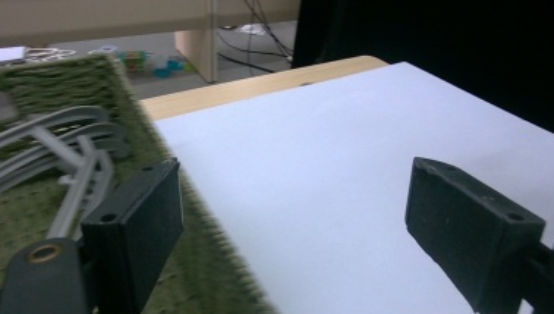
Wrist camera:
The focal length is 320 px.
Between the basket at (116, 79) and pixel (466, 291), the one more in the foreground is pixel (466, 291).
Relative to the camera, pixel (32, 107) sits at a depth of thirty centimetres.
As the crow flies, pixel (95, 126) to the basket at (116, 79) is seven centimetres.
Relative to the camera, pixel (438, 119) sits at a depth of fifty-two centimetres.
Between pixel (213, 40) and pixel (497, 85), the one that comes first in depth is pixel (497, 85).
